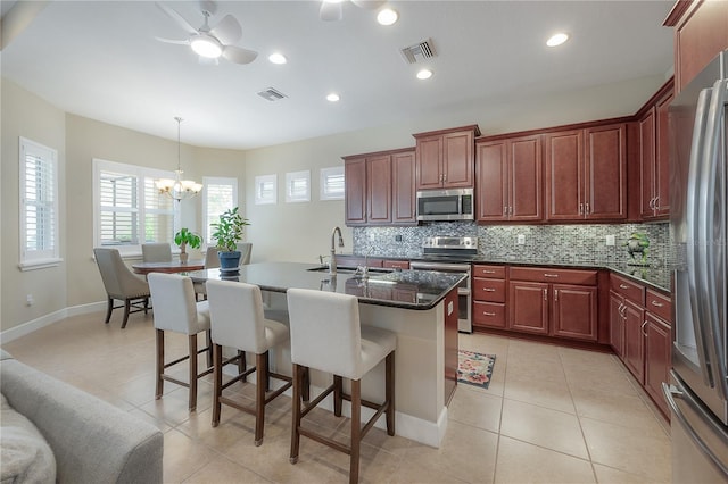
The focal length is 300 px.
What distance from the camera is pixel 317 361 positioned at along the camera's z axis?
5.34ft

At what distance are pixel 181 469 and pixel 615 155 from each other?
4696mm

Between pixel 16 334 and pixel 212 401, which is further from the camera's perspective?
pixel 16 334

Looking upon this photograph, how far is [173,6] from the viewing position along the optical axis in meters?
2.40

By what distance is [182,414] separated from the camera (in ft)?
7.03

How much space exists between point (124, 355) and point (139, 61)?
3101mm

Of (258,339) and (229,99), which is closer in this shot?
(258,339)

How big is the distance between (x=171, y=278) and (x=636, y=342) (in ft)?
12.0

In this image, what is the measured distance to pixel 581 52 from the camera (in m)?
2.98

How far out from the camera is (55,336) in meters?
3.69

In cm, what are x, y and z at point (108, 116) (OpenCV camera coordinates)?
(-398, -196, 465)

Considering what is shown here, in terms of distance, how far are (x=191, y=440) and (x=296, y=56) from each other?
3.37 m

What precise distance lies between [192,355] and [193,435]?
50 cm

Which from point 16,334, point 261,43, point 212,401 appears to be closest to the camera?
point 212,401

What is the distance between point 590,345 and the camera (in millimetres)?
3287

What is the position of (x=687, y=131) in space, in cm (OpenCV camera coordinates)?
(109, -37, 100)

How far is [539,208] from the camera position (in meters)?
3.68

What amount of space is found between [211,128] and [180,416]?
15.2ft

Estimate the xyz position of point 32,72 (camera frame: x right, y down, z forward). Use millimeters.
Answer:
(-3752, -1924, 3377)

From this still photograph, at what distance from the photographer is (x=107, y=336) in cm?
373

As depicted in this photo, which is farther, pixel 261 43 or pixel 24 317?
pixel 24 317

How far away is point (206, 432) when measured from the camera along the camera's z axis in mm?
1956

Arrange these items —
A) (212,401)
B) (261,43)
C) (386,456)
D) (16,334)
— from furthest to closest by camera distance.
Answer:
(16,334), (261,43), (212,401), (386,456)
